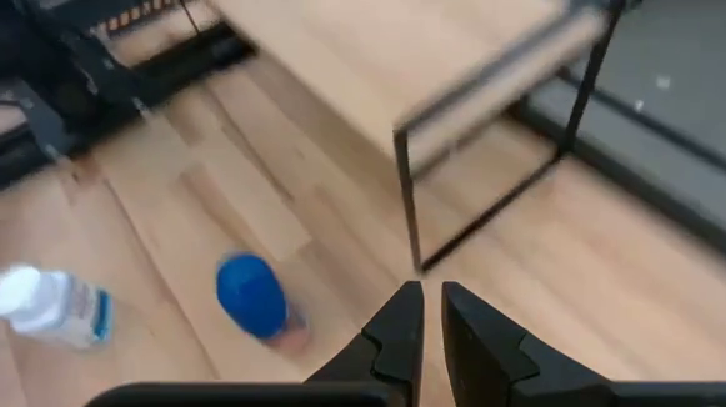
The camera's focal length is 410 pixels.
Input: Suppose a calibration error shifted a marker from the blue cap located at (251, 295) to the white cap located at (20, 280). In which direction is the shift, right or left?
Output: Left
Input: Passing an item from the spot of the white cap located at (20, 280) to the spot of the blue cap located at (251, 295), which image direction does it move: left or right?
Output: Right
